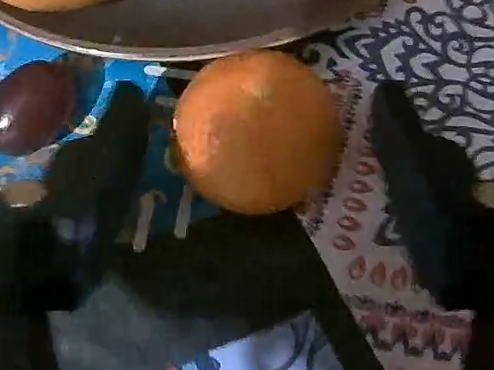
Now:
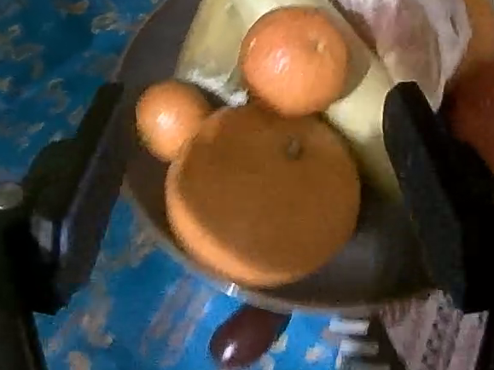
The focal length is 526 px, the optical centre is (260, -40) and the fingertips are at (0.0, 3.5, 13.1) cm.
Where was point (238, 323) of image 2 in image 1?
[16, 83]
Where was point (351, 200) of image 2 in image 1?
out of view
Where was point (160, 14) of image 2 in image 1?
out of view
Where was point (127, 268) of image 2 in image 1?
out of view
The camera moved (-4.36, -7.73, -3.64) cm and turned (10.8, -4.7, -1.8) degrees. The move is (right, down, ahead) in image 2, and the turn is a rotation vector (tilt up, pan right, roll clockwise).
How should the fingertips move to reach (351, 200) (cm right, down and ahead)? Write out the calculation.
In image 1: out of view, so can't triangulate
Estimated depth ≈ 16.1 cm
Right of the camera ≈ 3.1 cm
Down from the camera ≈ 8.0 cm
Offset = (right, down, depth) - fingertips = (3.1, 8.0, 16.1) - (0.0, 3.5, 13.1) = (3.1, 4.5, 3.0) cm
Between the fingers? no
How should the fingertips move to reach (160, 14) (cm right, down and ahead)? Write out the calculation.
In image 1: out of view, so can't triangulate
Estimated depth ≈ 25.7 cm
Right of the camera = (x - centre x) · depth / focal length = (160 - 260) · 25.7 / 526 = -4.9 cm
Down from the camera = (y - centre y) · depth / focal length = (14 - (-40)) · 25.7 / 526 = 2.6 cm
Offset = (right, down, depth) - fingertips = (-4.9, 2.6, 25.7) - (0.0, 3.5, 13.1) = (-4.9, -0.9, 12.6) cm
Between the fingers? no
